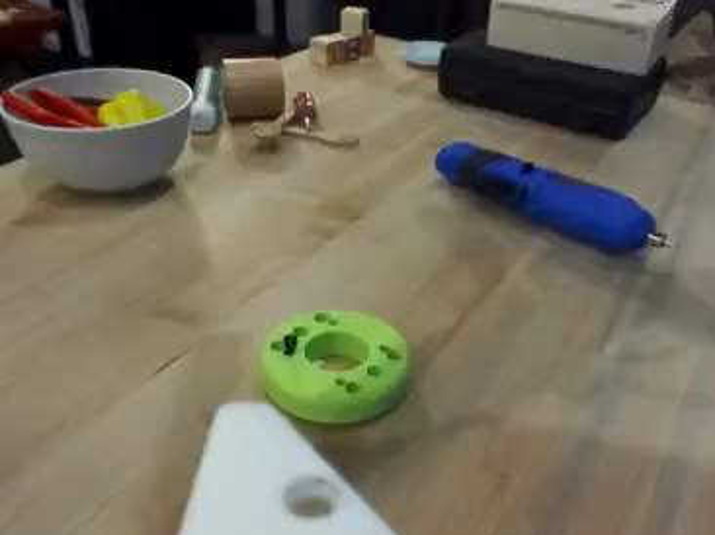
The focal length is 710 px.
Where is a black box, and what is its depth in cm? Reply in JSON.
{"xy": [551, 84], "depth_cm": 77.1}
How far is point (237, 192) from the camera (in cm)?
62.7
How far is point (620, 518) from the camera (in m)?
0.36
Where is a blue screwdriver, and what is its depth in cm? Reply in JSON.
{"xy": [549, 198], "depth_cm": 57.8}
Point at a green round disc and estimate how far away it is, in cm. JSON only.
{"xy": [335, 364], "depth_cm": 43.7}
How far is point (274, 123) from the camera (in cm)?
73.1
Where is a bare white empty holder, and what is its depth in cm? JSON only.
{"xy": [294, 534], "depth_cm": 12.7}
